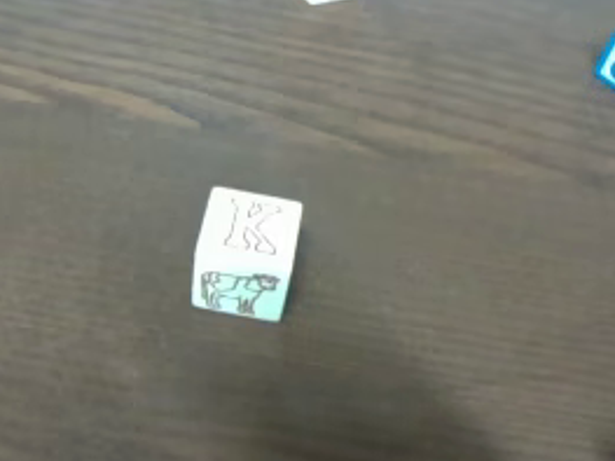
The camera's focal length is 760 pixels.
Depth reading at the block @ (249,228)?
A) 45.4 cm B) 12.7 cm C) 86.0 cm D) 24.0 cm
D
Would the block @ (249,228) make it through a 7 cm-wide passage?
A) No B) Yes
B
